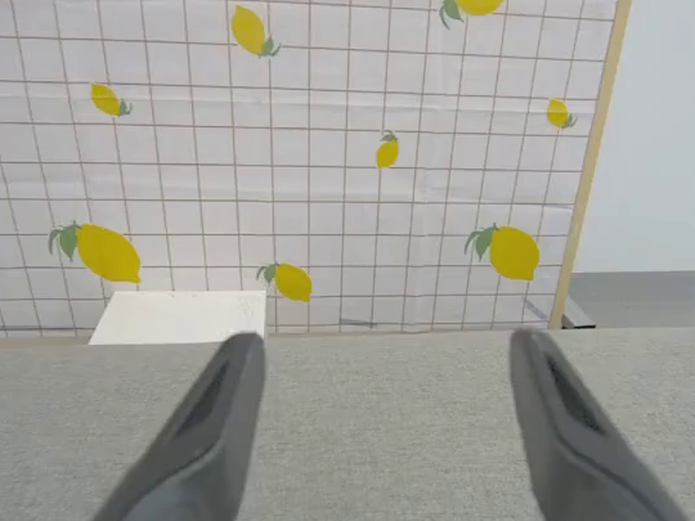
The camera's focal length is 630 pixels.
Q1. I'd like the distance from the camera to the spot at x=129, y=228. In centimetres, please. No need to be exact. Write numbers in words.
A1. eighty-seven centimetres

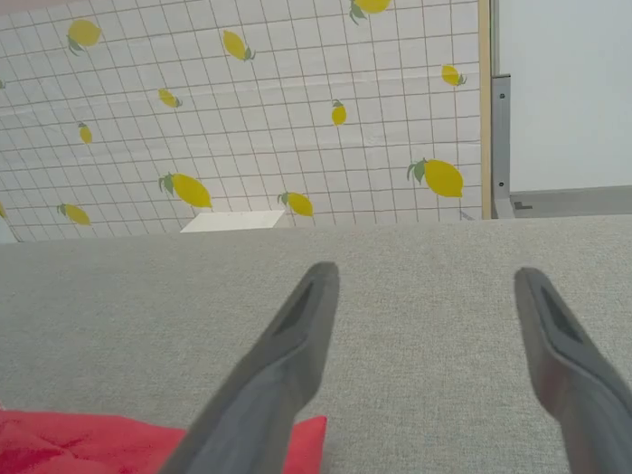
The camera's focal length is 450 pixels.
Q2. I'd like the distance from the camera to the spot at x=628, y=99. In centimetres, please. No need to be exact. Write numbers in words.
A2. eighty-eight centimetres

